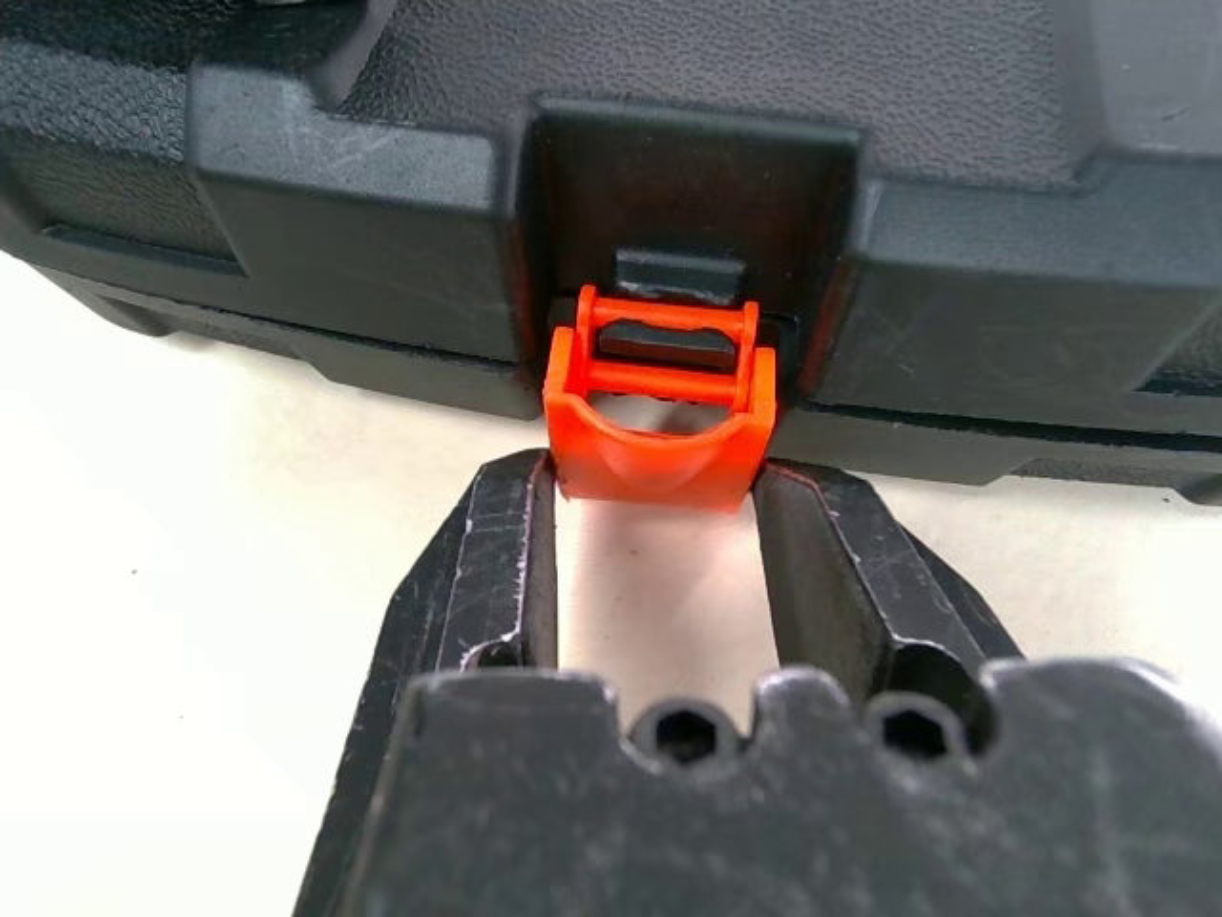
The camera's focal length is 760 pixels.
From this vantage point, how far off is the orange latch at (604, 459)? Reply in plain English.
Along the camera's viewing axis, the orange latch at (604, 459) is 0.094 meters out.
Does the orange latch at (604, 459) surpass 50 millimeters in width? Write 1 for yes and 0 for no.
0
